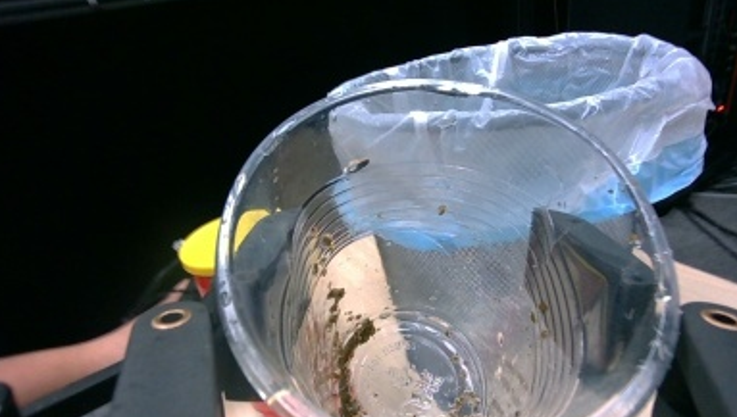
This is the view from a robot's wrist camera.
What's the distance from my viewpoint to pixel (687, 2) in mm? No need to be exact. Digits only. -> 1450
Estimate the camera's range to pixel (628, 102). Use mm. No need to be exact. Digits only. -> 198
Say which is nearer to the lens: pixel (659, 108) or pixel (559, 39). -> pixel (659, 108)
Please report the distance between the lens and pixel (730, 133). Use mm. No need to be exact. Digits only. -> 1684
From the camera, how far is pixel (603, 123) in mm? No need to be exact. Digits only. -> 198
